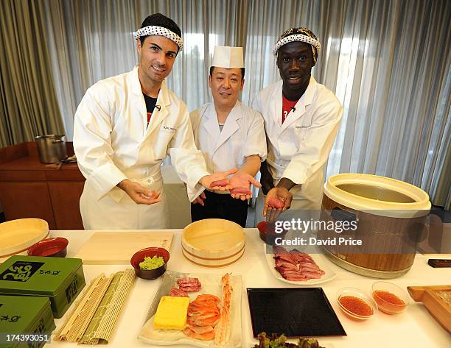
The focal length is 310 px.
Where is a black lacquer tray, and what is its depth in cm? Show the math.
Position in the image: (292, 312)
Edges: (249, 304), (339, 321)
Size in the image = sqrt((339 - 249)**2 + (321 - 304)**2) = 92 px
True size ~ 27.2 cm
Depth = focal length * true size / size in the image = 310 * 27.2 / 92 = 91.7 cm
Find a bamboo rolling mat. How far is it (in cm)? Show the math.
Position in the image: (97, 310)
Edges: (71, 341), (131, 269)
Size in the image = sqrt((131 - 71)**2 + (341 - 269)**2) = 94 px
True size ~ 27.5 cm
Depth = focal length * true size / size in the image = 310 * 27.5 / 94 = 90.7 cm
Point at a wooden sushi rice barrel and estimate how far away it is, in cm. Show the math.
Position in the image: (375, 222)
Edges: (335, 175), (410, 266)
Size in the image = sqrt((410 - 335)**2 + (266 - 175)**2) = 118 px
True size ~ 39.7 cm
Depth = focal length * true size / size in the image = 310 * 39.7 / 118 = 104.3 cm
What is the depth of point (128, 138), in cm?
144.5
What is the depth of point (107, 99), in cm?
139.2
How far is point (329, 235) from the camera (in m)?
1.144
